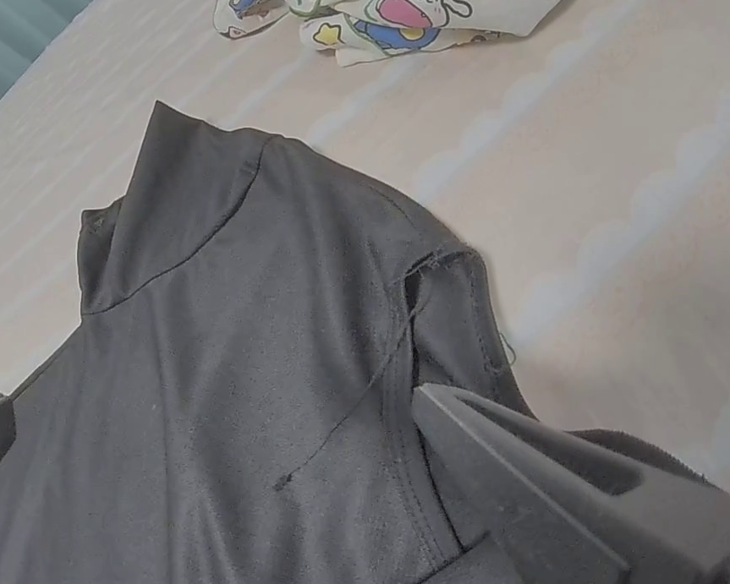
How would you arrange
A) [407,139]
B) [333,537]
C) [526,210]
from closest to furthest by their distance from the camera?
[333,537]
[526,210]
[407,139]

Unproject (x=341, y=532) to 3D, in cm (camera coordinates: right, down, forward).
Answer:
(-0.4, 9.2, 16.7)

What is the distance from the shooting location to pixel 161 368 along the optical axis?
229 millimetres

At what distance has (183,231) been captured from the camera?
0.262 metres

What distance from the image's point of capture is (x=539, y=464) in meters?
0.077

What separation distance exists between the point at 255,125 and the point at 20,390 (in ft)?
0.911

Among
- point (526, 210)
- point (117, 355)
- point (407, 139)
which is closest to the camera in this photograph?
point (526, 210)

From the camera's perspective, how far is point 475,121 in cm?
21.3

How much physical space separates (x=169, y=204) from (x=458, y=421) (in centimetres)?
24.6

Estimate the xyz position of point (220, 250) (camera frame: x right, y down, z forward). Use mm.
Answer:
(-83, -22, 247)

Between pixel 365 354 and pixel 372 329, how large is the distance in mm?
11

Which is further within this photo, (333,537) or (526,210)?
(526,210)

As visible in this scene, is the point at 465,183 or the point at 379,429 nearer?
the point at 379,429

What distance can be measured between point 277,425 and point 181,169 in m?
0.186

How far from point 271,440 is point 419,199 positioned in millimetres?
127

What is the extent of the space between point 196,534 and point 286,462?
53 millimetres

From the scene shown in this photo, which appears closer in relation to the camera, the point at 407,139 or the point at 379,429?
the point at 379,429

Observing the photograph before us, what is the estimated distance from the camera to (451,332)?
177mm

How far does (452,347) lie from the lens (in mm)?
174

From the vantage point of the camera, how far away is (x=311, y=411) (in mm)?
192

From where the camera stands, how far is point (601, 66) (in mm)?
193

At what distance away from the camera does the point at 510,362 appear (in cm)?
17.3

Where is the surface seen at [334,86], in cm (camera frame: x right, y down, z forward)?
(-1.4, -12.9, 26.5)
